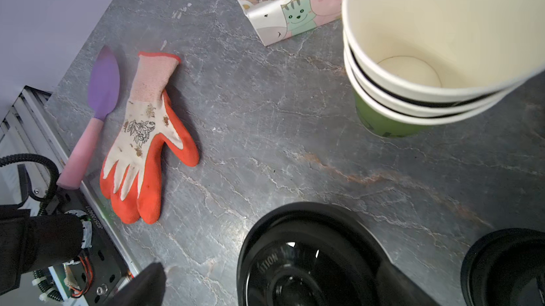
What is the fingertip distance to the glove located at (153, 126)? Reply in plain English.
The distance separating the glove located at (153, 126) from the fingertips is 10in.
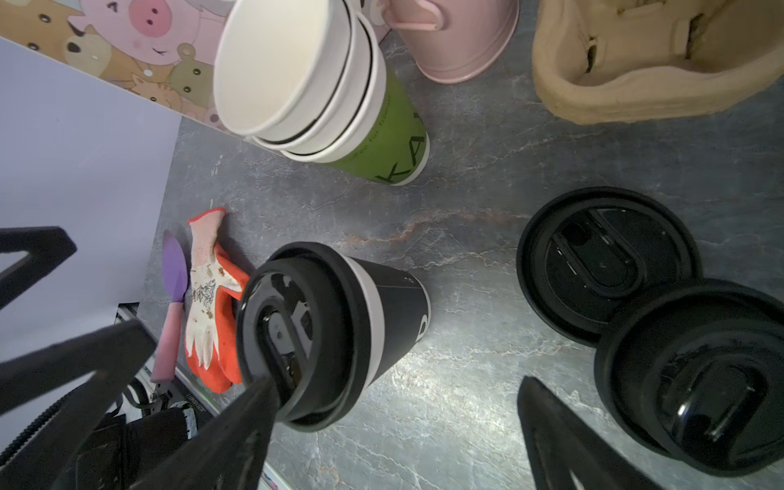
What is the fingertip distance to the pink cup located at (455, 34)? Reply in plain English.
The distance separating the pink cup located at (455, 34) from the fingertips is 8in.
